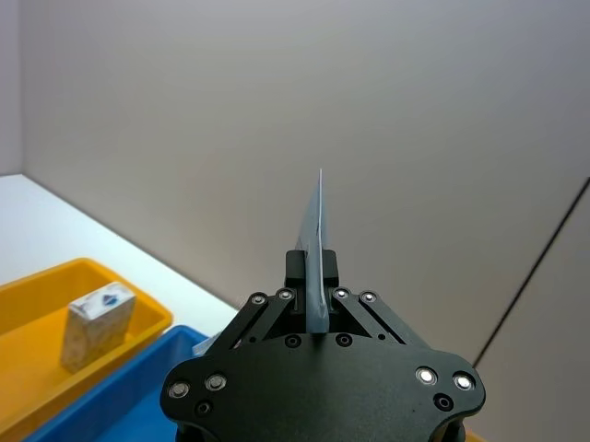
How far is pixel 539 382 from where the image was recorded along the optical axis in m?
0.41

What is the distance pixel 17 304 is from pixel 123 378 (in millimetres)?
178

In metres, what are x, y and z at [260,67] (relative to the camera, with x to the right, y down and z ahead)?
(-0.047, -0.198, 0.472)

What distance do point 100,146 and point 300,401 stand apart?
27.08 inches

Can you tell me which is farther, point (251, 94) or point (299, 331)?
point (251, 94)

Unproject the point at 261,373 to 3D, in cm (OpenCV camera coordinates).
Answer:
(-1.0, 4.5, 10.5)

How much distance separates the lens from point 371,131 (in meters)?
0.42

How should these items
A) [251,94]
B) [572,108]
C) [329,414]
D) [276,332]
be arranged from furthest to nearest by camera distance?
[251,94] > [572,108] > [276,332] > [329,414]

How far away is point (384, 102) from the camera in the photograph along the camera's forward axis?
16.07 inches

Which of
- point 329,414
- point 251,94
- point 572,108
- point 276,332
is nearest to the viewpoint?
point 329,414

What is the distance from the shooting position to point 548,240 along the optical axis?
37.1 centimetres

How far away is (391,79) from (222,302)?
419 mm

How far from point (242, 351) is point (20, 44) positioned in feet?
2.83

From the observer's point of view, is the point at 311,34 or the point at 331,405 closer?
the point at 331,405

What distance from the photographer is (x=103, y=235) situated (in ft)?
2.11

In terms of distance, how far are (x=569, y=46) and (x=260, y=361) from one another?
39.5 centimetres

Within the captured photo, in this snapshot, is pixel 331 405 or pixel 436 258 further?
pixel 436 258

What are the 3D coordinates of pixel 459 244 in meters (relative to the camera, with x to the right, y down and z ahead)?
(0.186, 0.029, 0.411)

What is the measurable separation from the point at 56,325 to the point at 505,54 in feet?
1.95

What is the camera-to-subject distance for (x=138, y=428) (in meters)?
0.38

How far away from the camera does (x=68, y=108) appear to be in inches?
26.43

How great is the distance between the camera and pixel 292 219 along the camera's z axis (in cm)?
50.3

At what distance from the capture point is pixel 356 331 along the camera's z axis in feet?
0.46
